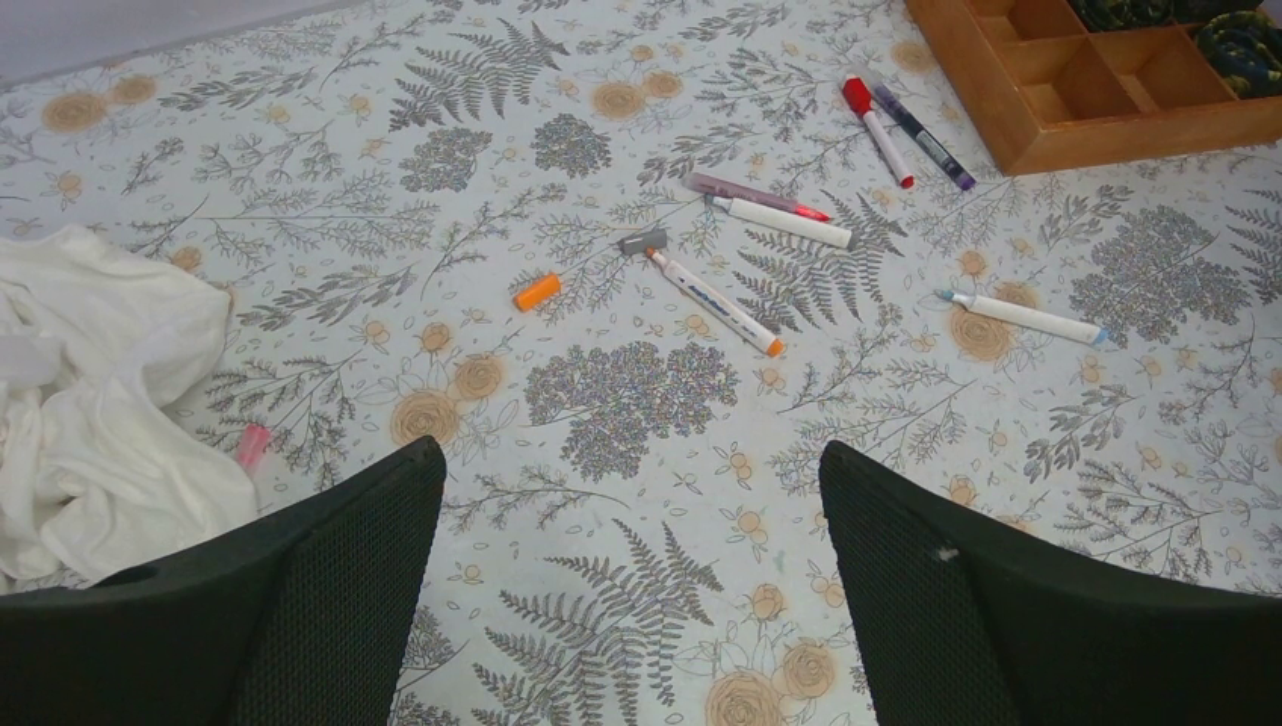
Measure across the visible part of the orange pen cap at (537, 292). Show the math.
True size ≈ 3.4 cm
Edge pixels: (515, 307), (560, 278)
Apparent size = sqrt((560 - 515)^2 + (307 - 278)^2) = 54 px
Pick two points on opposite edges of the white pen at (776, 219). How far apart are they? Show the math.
True size ≈ 10.5 cm
Edge pixels: (707, 200), (851, 240)
Apparent size = sqrt((851 - 707)^2 + (240 - 200)^2) = 149 px
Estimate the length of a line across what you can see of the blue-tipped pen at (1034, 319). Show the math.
True size ≈ 11.2 cm
Edge pixels: (938, 293), (1106, 339)
Apparent size = sqrt((1106 - 938)^2 + (339 - 293)^2) = 174 px
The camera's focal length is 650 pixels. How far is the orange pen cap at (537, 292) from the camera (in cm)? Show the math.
Depth = focal length * true size / apparent size = 650 * 3.4 / 54 = 40.9 cm
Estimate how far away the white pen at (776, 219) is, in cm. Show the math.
Depth = focal length * true size / apparent size = 650 * 10.5 / 149 = 45.8 cm
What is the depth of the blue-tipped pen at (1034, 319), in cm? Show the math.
Depth = focal length * true size / apparent size = 650 * 11.2 / 174 = 41.8 cm
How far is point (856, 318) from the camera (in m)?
0.436
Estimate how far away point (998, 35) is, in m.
0.571
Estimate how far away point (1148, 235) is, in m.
0.488
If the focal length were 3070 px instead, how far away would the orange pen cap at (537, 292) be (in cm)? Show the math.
Depth = focal length * true size / apparent size = 3070 * 3.4 / 54 = 193.3 cm
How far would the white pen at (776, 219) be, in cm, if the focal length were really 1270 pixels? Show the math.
Depth = focal length * true size / apparent size = 1270 * 10.5 / 149 = 89.5 cm
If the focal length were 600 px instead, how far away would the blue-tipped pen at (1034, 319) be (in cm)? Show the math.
Depth = focal length * true size / apparent size = 600 * 11.2 / 174 = 38.6 cm
